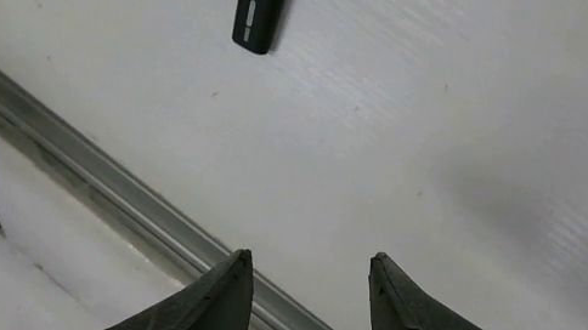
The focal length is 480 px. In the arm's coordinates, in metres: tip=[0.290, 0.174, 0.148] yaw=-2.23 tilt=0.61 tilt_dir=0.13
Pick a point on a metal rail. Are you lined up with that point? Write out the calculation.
Metal rail: pixel (111, 198)
Spot straight below the gripper: (429, 139)
Offset right in the picture ~ -0.275 m
Offset up in the picture ~ -0.098 m
Picture right, in the arm's axes = (cos(yaw), sin(yaw)) = (cos(-2.23), sin(-2.23)) = (-0.612, -0.790)
Picture up, in the arm's axes = (-sin(yaw), cos(yaw)) = (0.790, -0.612)
Move = offset right * picture right + offset up * picture up = -0.275 * (-0.612, -0.790) + (-0.098) * (0.790, -0.612) = (0.091, 0.277) m
New position = tip + move = (0.290, 0.174) + (0.091, 0.277) = (0.381, 0.451) m
Length of the move = sqrt(0.091**2 + 0.277**2) = 0.292 m
Lined up (within 0.02 m)? 0.292 >= 0.02, so no
